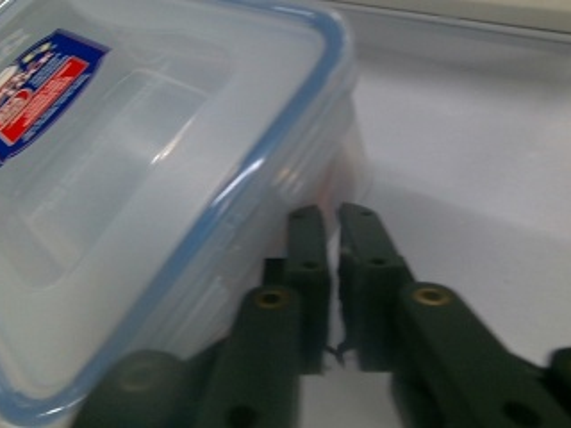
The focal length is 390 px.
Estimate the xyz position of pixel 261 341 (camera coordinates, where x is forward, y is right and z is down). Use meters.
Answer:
(0.059, -0.004, 0.019)

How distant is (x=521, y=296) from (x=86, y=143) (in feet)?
0.44

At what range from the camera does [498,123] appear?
138mm

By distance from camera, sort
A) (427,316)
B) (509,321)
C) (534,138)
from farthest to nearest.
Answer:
(534,138) > (509,321) > (427,316)

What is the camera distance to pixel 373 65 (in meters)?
0.17

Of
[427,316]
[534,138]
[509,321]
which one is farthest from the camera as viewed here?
[534,138]

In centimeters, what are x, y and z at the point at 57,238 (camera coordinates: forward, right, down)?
(10.0, -5.8, 0.6)

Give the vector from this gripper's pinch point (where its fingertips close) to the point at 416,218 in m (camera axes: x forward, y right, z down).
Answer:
(0.022, 0.034, -0.005)

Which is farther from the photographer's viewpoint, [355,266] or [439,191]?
[439,191]

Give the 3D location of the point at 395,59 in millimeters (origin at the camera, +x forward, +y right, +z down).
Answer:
(168, 48, -68)

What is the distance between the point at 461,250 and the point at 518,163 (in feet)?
0.12

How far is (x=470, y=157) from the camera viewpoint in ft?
0.45

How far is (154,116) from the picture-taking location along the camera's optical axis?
0.348ft

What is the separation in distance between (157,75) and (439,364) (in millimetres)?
104

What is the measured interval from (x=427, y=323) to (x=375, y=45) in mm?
151

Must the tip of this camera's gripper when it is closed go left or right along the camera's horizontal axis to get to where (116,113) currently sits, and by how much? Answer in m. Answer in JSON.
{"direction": "left", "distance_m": 0.060}

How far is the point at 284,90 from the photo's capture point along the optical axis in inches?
3.68

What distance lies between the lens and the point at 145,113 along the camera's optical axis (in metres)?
0.11

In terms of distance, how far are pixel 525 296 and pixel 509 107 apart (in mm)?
70

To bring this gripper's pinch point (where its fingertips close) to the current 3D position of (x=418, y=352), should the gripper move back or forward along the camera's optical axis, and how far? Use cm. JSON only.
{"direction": "back", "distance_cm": 5.2}

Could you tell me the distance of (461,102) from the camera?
0.15 m

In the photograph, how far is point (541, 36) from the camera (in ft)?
0.48

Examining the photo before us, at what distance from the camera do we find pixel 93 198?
10.1cm

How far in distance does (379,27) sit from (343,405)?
161 millimetres

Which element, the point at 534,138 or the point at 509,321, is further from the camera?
the point at 534,138

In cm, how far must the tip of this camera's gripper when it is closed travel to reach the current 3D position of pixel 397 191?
4.4

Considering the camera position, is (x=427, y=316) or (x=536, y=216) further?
(x=536, y=216)
